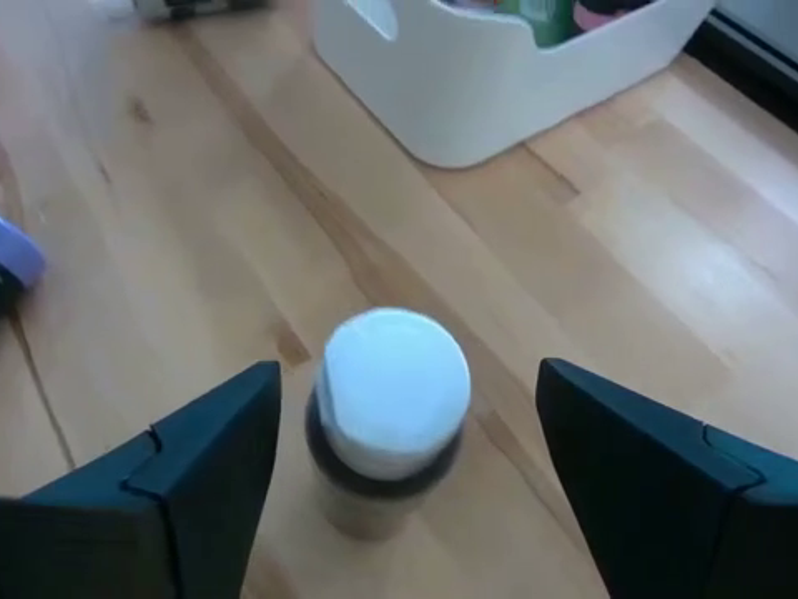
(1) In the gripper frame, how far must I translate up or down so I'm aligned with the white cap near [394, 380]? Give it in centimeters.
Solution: up: 1.0
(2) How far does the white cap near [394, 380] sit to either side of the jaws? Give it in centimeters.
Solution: left: 0.6
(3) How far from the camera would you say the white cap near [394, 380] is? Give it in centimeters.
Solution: 9.2
